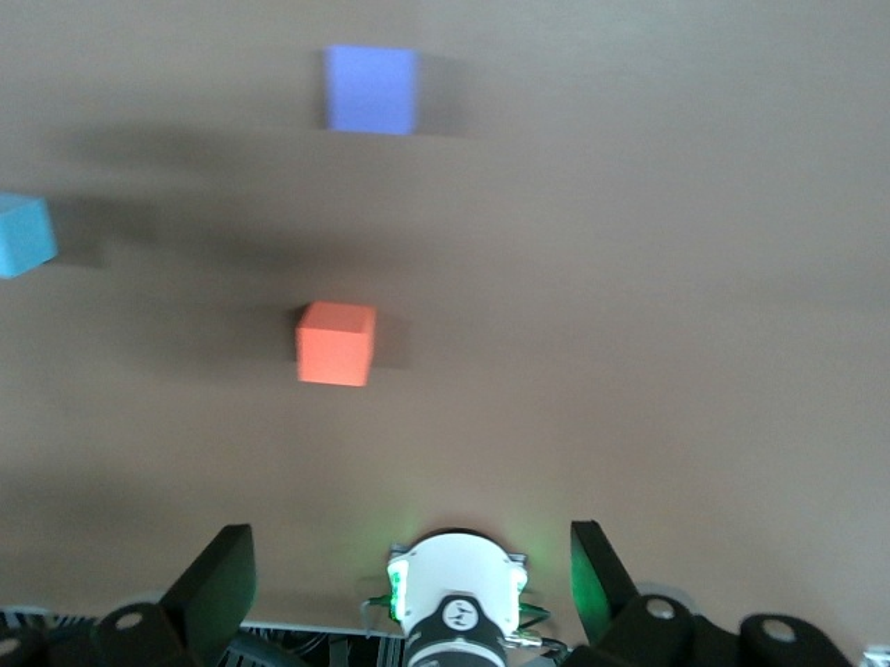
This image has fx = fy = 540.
If the photo is rotated 90 degrees clockwise, which ends up farther right: the blue block at pixel 371,82 or the orange block at pixel 335,332?
1: the orange block
2: the blue block
Answer: 2
If this photo were turned upside down, which would then appear higher in it: the orange block at pixel 335,332 or the blue block at pixel 371,82?
1: the blue block
2: the orange block
Answer: 2
